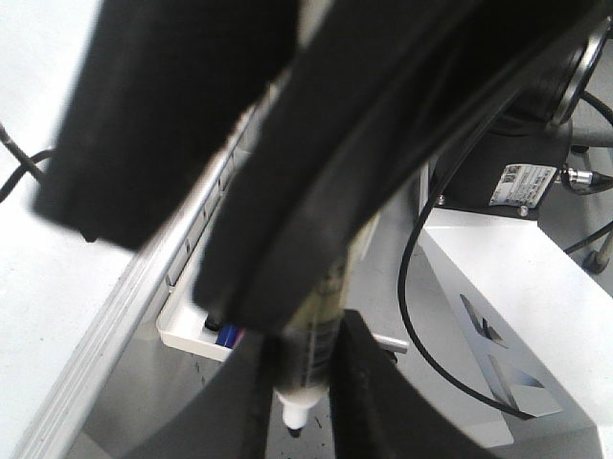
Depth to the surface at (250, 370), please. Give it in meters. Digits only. 0.083
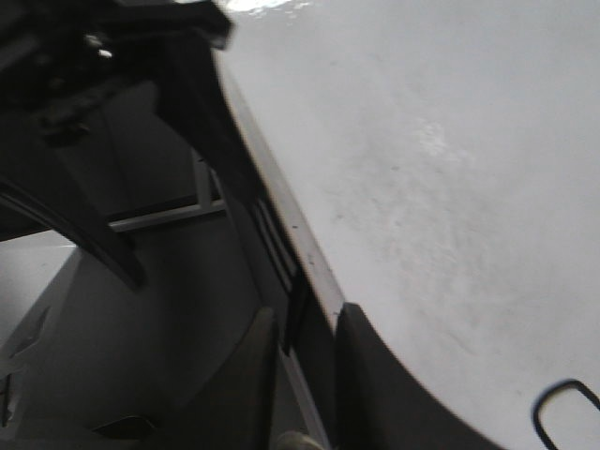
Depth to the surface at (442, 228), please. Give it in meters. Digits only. 0.293
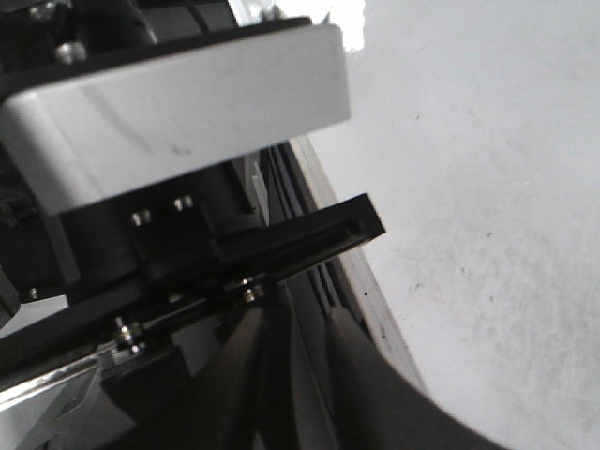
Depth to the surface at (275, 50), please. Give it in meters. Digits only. 0.091
